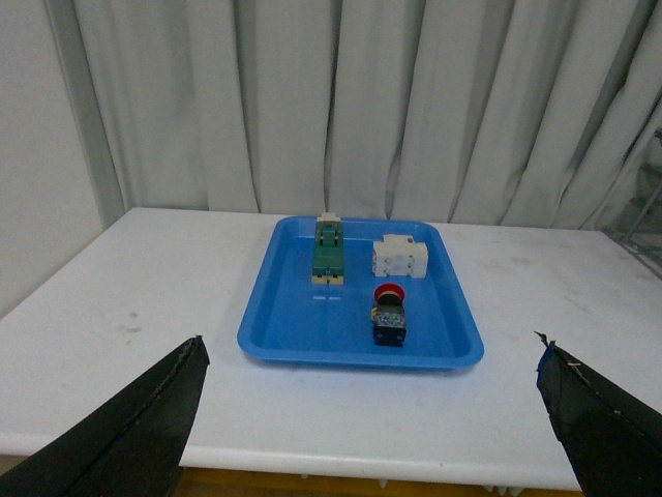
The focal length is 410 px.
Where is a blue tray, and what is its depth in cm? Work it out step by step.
Position in the image: (300, 321)
Endpoints: (253, 287), (463, 297)
Apparent size = sqrt((463 - 253)^2 + (297 - 287)^2) = 210 px
Physical size: about 25.5 cm
Depth = focal length * physical size / apparent size = 410 * 25.5 / 210 = 49.8 cm
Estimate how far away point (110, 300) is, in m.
0.530
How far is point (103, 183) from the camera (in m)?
0.691
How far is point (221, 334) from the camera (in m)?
0.479
